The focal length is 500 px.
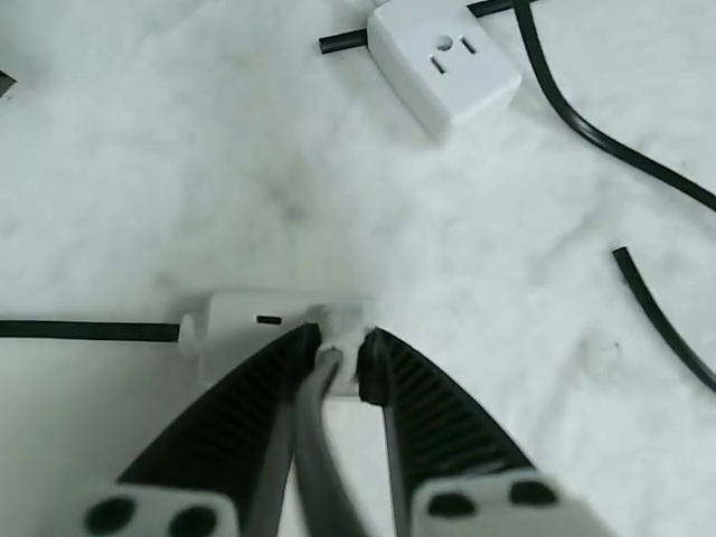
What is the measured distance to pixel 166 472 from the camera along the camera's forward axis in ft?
0.272

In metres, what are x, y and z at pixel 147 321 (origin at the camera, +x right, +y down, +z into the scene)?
(-0.071, 0.017, 0.162)

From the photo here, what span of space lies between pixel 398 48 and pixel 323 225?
0.206ft

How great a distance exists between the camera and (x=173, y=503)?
7.4 centimetres

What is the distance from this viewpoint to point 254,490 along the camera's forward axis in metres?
0.081

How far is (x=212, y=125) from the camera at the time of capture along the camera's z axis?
0.576 feet

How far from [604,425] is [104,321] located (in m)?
0.163

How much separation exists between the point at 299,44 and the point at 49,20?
89 mm

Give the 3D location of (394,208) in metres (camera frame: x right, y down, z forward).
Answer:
(0.009, -0.021, 0.172)

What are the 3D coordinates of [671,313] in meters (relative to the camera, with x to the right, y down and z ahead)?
(0.101, 0.015, 0.168)

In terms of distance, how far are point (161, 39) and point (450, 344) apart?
147 mm

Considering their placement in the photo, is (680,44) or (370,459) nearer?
(370,459)

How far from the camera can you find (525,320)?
0.167 metres

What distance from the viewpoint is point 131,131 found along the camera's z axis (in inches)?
6.87

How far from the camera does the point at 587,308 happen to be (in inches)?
6.60

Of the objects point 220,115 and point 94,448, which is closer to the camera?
point 94,448

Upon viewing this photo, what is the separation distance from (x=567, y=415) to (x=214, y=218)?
0.132m

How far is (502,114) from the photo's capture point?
7.00 inches

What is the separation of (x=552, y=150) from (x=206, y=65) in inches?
4.93

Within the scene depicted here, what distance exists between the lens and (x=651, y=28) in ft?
0.608
